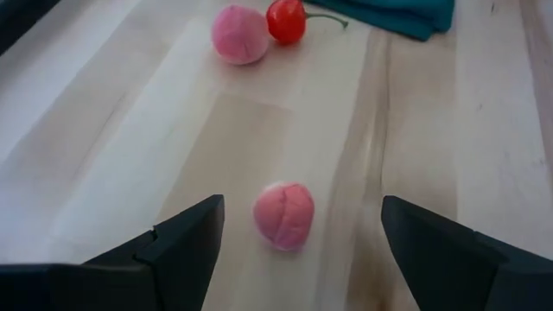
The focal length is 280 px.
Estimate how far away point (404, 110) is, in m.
0.157
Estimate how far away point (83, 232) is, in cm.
12.4
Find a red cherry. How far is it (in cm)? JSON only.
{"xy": [287, 20], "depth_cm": 16.8}
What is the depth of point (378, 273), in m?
0.117
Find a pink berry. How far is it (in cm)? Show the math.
Location: (283, 215)
Edge pixels: (283, 183), (283, 250)
Span in pixels = 250 - 183 = 67 px
Physical span ≈ 2.8 cm
Depth = focal length × physical span / span in pixels = 280 × 2.8 / 67 = 11.7 cm
